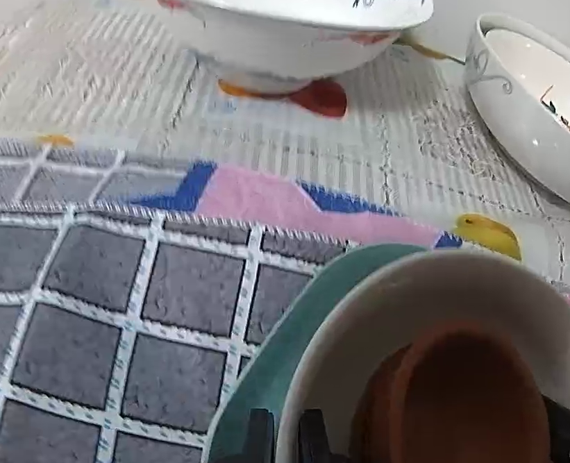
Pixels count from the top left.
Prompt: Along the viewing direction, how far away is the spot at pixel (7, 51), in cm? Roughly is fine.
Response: Roughly 25 centimetres

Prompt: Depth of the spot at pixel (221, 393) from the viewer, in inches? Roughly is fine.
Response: Roughly 6 inches

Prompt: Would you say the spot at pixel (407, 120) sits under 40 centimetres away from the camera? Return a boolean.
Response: True

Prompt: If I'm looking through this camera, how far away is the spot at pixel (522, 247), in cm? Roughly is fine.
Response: Roughly 23 centimetres

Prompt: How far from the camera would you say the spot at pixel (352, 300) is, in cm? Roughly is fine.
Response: Roughly 11 centimetres

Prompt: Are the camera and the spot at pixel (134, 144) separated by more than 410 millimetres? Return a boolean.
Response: False

